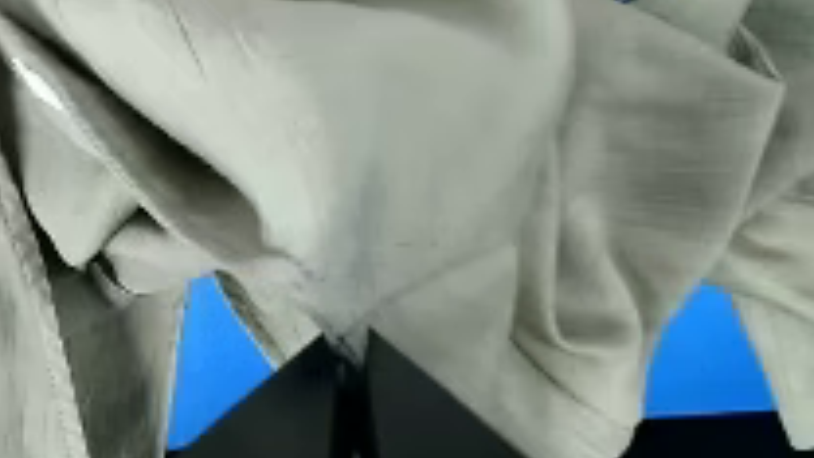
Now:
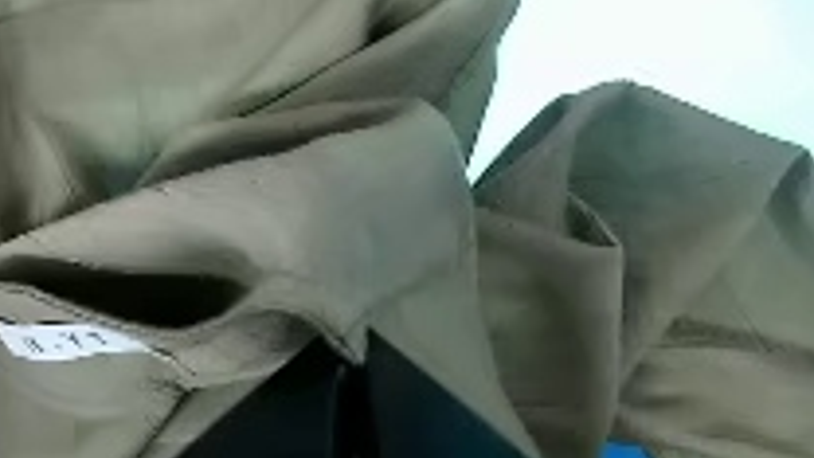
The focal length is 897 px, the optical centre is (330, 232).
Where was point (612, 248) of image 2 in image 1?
[775, 85]
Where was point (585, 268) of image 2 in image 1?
[737, 100]
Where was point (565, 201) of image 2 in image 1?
[735, 26]
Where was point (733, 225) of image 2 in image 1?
out of view
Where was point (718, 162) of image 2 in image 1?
out of view
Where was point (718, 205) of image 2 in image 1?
out of view
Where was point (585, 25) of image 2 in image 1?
out of view
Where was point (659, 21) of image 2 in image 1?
out of view
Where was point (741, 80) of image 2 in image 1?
out of view
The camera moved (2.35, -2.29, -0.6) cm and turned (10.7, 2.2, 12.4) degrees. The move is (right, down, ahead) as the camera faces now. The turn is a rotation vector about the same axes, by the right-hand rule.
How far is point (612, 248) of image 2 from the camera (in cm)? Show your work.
Match in image 1: (775, 85)
Lens distortion: small
Corrected for the turn = (775, 85) rotated by (-10.7, -2.2, -12.4) degrees = (702, 169)
Shift in x = 702 − 612 = 90 px
Pixels from centre = 702 − 330 = 372 px
Depth = (focal length × move right − pixels from centre × move ahead) / shift = (897 × 2.35 − 372 × (-0.6)) / 90 = (2107.95 − (-223.2)) / 90 = 2331.15 / 90 = 25.9 cm
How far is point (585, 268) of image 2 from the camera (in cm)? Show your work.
Match in image 1: (737, 100)
Lens distortion: small
Corrected for the turn = (737, 100) rotated by (-10.7, -2.2, -12.4) degrees = (671, 190)
Shift in x = 671 − 585 = 86 px
Pixels from centre = 671 − 330 = 341 px
Depth = (focal length × move right − pixels from centre × move ahead) / shift = (897 × 2.35 − 341 × (-0.6)) / 86 = (2107.95 − (-204.6)) / 86 = 2312.55 / 86 = 26.9 cm
